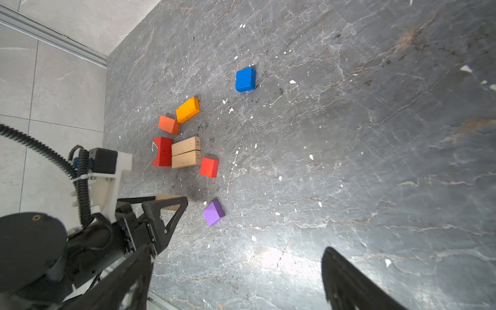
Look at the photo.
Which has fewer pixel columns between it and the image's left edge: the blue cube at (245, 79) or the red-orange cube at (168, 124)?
the red-orange cube

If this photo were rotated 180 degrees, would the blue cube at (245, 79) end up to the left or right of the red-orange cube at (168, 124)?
left

